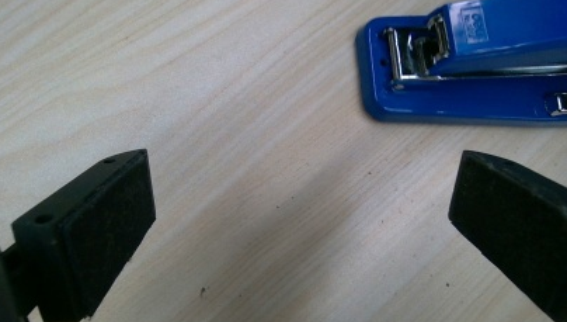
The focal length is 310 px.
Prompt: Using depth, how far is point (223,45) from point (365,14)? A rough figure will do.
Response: 7 cm

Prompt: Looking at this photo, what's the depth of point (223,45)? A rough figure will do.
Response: 14 cm

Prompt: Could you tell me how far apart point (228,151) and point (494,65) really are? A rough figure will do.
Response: 12 cm

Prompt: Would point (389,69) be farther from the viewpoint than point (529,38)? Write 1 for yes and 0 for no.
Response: 1

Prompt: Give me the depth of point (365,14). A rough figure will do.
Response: 15 cm

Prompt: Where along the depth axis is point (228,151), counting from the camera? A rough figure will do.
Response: 14 cm

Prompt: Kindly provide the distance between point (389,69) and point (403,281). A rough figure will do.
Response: 10 cm

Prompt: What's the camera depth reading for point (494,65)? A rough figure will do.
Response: 12 cm

